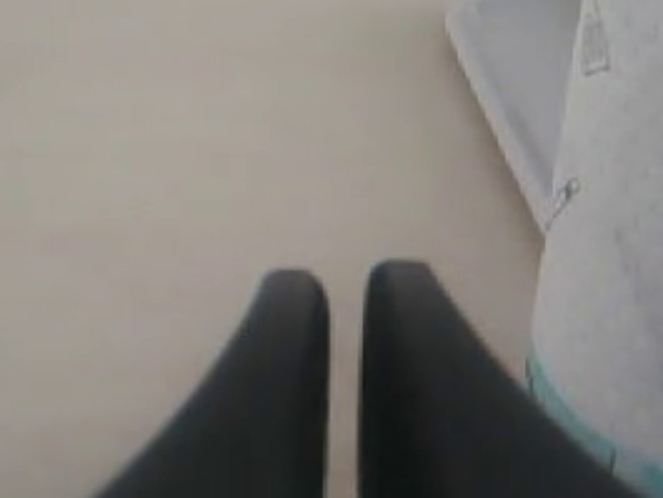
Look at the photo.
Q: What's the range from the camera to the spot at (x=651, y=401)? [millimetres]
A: about 241 mm
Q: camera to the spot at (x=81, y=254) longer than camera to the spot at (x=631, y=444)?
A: yes
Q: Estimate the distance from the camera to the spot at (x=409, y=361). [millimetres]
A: about 97 mm
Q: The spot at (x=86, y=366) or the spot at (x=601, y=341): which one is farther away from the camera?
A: the spot at (x=86, y=366)
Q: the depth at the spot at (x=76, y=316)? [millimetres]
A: about 384 mm
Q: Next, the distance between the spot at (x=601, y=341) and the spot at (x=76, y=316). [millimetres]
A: about 192 mm
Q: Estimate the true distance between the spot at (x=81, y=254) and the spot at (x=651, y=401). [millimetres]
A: about 220 mm
